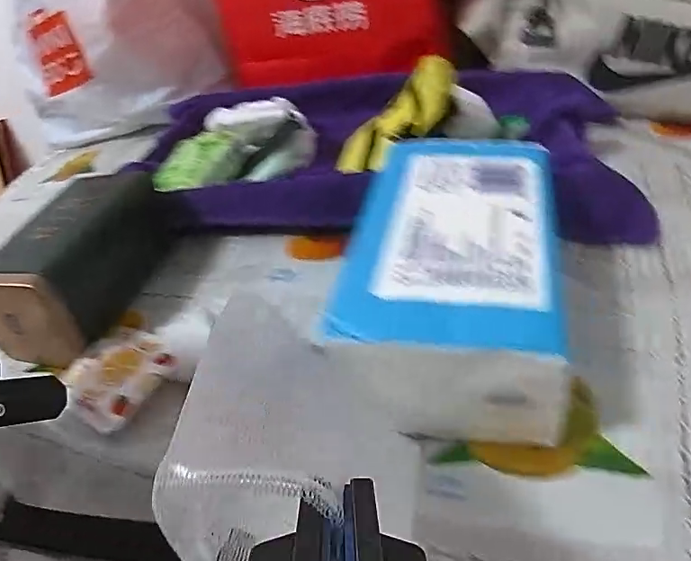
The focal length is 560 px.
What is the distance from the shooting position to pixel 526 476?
192mm

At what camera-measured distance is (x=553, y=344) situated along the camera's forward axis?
175 mm

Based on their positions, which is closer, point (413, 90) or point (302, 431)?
point (302, 431)

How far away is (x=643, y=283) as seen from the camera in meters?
0.270

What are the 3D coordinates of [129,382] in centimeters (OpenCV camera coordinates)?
(-10.8, 4.9, 25.8)

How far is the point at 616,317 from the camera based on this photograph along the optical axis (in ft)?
0.832

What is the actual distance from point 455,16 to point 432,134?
266 mm

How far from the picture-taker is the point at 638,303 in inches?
10.19

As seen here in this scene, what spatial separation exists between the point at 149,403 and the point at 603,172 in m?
0.283

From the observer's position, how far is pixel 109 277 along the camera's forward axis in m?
0.302

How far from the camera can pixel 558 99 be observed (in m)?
0.371

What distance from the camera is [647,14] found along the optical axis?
38.8cm

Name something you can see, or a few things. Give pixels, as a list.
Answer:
- white mesh bag (272,425)

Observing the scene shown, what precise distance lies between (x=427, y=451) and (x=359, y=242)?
9.1cm

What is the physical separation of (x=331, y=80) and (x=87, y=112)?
283 millimetres

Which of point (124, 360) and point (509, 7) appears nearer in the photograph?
point (124, 360)

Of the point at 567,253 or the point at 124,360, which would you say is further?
the point at 567,253

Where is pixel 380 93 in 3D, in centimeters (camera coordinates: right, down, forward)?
(3.2, -17.4, 49.1)
